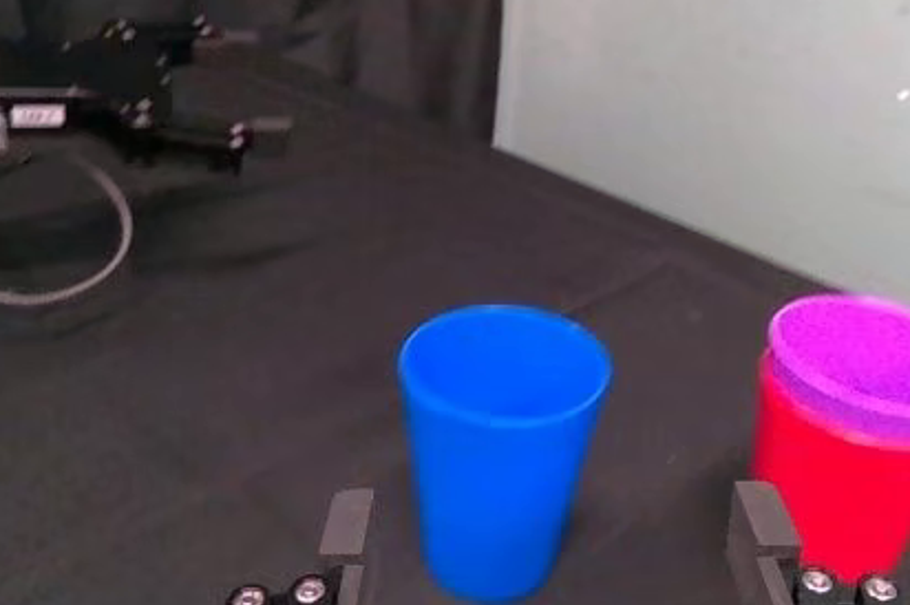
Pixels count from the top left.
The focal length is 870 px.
How wide must the gripper open to fit around the blue cup at (504, 444)?
A. 5.6 cm
B. 2.9 cm

A. 5.6 cm

The red cup at (851, 491) vs the purple cup at (877, 365), which is nearer the lens?
A. the red cup
B. the purple cup

A. the red cup

What's the distance to the blue cup at (504, 444) from the camera position?
A. 43.4 cm
B. 137.6 cm
C. 24.4 cm
D. 77.3 cm

C. 24.4 cm

How long is the blue cup at (504, 444)?
A. 4.4 cm
B. 9.7 cm

B. 9.7 cm

